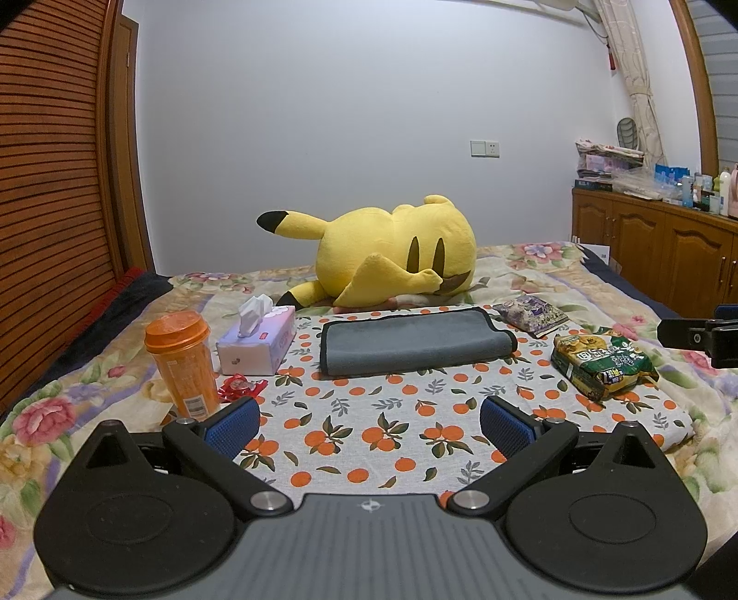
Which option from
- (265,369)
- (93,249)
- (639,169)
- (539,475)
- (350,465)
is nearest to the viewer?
(539,475)

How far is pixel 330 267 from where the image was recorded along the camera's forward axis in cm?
74.8

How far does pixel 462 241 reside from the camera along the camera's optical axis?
2.443 feet

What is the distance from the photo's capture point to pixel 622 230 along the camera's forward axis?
52.35 inches

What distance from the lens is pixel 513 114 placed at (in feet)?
5.088

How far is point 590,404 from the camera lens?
1.199ft

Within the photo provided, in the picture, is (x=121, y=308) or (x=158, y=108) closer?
(x=121, y=308)

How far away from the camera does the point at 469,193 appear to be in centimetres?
172.1

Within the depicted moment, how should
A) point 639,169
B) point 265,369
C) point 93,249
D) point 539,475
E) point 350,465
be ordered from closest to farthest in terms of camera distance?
point 539,475 → point 350,465 → point 265,369 → point 93,249 → point 639,169

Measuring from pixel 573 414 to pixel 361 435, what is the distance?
253 mm

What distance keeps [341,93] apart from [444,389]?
1.652 metres

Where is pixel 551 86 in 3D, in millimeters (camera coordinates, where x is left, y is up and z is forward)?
(-1058, 1374, 1471)

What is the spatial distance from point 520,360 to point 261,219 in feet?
2.022

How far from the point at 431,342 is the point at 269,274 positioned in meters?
0.694

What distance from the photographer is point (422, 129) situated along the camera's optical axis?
1.584 meters

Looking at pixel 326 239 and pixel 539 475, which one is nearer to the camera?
pixel 539 475

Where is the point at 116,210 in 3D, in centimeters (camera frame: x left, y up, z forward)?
(72.2, 30.8, 73.6)

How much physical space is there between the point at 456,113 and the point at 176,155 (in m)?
1.547

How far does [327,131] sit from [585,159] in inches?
57.93

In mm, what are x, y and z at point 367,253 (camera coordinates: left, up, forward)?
(10, 142, 730)

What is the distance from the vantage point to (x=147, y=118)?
4.607 ft

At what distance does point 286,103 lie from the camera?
148.1 centimetres

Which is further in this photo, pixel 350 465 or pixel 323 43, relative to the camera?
pixel 323 43
